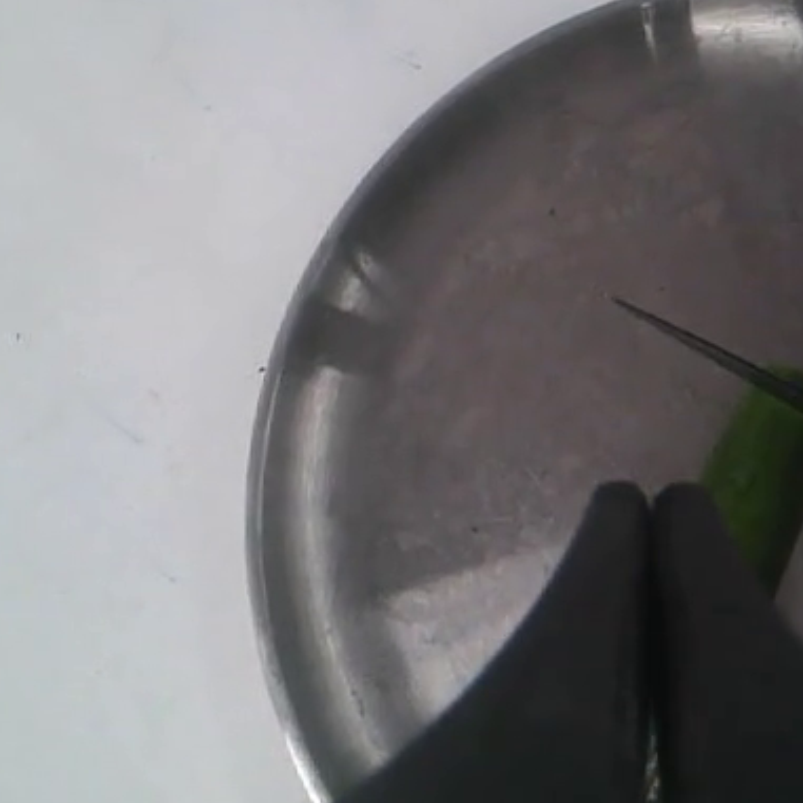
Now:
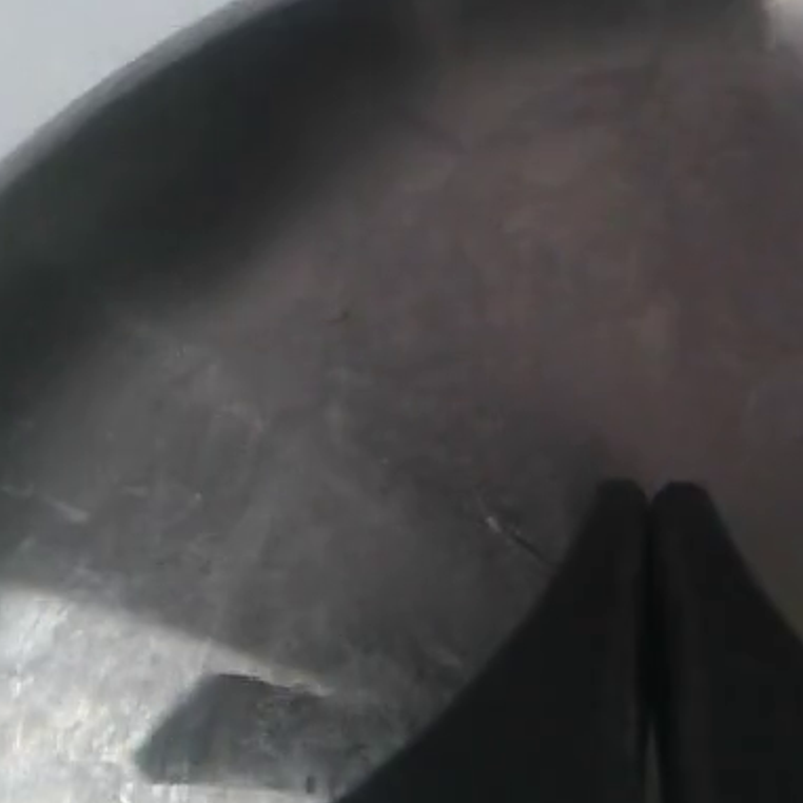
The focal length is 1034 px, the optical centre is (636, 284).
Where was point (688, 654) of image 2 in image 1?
on the gripper
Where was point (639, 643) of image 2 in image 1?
on the gripper
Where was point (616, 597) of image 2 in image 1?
on the gripper
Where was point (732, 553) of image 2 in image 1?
on the gripper
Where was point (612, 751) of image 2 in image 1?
on the gripper
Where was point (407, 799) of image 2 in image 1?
on the gripper
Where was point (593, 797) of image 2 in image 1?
on the gripper
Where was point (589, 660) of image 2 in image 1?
on the gripper
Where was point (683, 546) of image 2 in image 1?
on the gripper
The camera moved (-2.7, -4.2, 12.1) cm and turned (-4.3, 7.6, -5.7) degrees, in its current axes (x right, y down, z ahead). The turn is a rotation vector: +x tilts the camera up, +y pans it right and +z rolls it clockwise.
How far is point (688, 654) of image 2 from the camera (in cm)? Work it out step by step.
In image 1: it moves with the camera, so can't triangulate
Depth ≈ 8.1 cm
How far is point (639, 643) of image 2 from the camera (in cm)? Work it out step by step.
In image 1: it moves with the camera, so can't triangulate
Depth ≈ 8.7 cm
